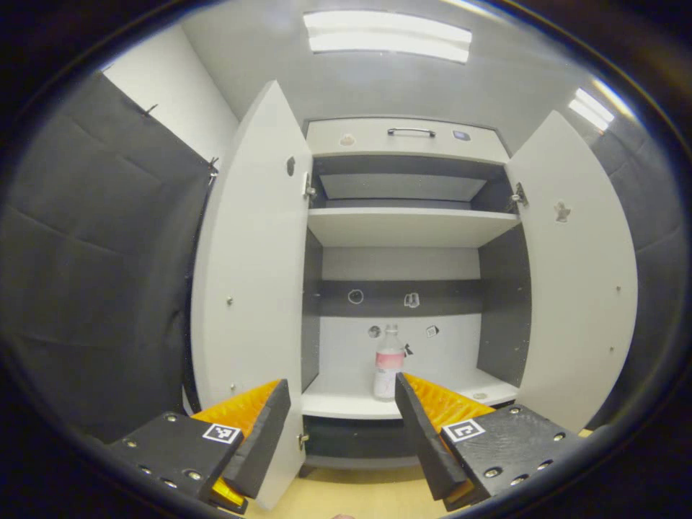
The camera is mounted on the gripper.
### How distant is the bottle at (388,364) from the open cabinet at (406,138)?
59.3 centimeters

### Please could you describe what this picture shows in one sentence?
A fisheye view shows a gripper with black and orange fingers in front of an open white and grey cabinet with a clear bottle with a pink and white label standing on a lower shelf.

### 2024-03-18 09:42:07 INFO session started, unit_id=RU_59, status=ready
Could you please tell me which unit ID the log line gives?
The unit ID is RU_59.

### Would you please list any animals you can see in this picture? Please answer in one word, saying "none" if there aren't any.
None

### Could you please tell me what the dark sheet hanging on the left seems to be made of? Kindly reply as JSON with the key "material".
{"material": "fabric"}

